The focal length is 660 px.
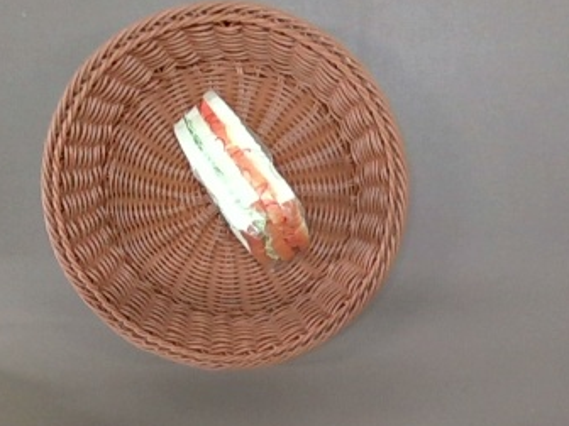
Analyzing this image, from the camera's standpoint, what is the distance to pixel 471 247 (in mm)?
586

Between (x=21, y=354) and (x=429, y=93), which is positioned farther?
(x=21, y=354)

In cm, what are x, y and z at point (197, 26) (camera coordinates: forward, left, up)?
(53.5, 6.7, 14.3)

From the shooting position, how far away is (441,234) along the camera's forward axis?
58.6cm

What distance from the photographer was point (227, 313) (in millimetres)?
587

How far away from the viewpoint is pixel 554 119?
0.573 m

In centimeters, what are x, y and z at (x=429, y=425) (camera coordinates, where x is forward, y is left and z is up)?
(60.3, -13.8, -20.3)

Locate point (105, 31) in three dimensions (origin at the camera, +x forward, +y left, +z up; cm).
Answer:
(58.2, 15.0, 15.1)

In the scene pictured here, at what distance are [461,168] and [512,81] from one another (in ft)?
0.273

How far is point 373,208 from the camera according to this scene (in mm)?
556

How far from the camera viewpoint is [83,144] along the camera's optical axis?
0.557m

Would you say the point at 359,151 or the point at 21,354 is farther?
the point at 21,354

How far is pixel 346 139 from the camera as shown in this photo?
0.569 metres

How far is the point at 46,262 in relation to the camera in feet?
1.979

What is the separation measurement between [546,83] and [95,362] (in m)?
0.475

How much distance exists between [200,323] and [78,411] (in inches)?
6.20

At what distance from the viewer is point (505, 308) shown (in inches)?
23.21

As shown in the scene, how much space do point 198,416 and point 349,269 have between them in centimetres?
20.5

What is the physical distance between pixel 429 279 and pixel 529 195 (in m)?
0.115

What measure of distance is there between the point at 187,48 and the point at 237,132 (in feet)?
0.329
